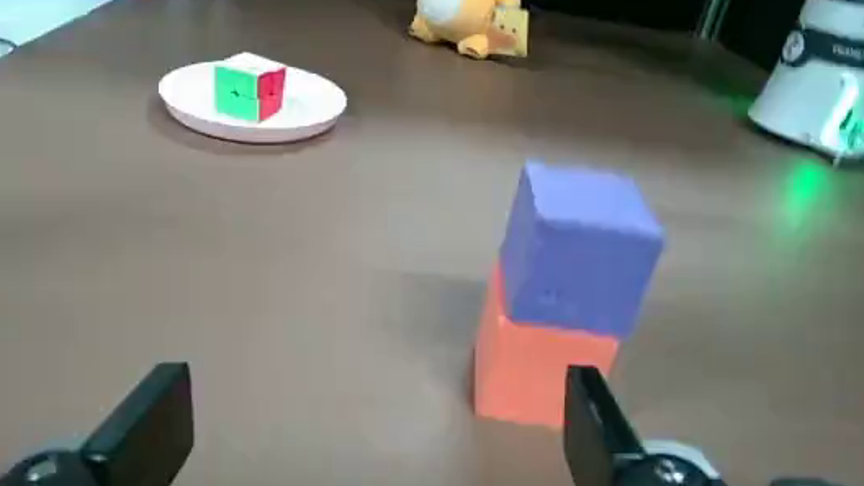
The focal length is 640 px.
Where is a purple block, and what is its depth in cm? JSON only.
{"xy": [576, 247], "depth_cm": 28.6}
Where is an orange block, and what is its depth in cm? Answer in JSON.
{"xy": [532, 375], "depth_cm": 32.0}
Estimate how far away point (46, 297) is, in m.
0.362
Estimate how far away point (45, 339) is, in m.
0.333
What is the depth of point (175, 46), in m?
0.800
